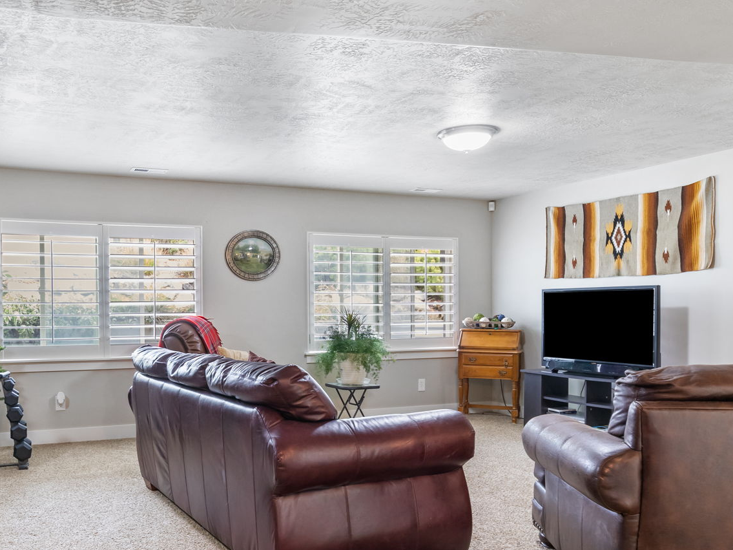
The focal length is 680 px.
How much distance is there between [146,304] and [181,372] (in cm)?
260

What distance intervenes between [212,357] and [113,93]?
1543 mm

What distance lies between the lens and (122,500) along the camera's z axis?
373cm

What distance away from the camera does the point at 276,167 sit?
18.3 feet

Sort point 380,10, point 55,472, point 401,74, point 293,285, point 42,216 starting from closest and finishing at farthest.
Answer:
point 380,10 → point 401,74 → point 55,472 → point 42,216 → point 293,285

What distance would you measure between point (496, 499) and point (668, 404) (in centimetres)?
191

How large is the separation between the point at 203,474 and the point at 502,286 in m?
5.06

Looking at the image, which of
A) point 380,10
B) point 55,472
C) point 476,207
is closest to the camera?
point 380,10

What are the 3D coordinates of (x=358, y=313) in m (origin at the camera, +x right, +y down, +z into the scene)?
(-0.10, 0.40, 6.89)

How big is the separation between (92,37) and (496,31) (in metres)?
1.64

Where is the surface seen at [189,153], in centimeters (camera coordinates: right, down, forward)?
(-132, -90, 495)

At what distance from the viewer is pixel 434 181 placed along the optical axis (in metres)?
6.53

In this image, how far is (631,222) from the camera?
244 inches

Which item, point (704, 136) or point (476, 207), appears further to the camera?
point (476, 207)

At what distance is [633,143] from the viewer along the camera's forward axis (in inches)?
203

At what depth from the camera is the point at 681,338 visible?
579 centimetres

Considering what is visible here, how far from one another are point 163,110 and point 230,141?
0.81 meters

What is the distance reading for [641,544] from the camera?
237cm

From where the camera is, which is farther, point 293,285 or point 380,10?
point 293,285

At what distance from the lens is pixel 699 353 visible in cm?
565

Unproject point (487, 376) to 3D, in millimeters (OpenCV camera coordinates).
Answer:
(1162, 1013, 6934)

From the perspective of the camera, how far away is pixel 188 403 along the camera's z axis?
3211 mm

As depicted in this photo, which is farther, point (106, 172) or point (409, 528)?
point (106, 172)
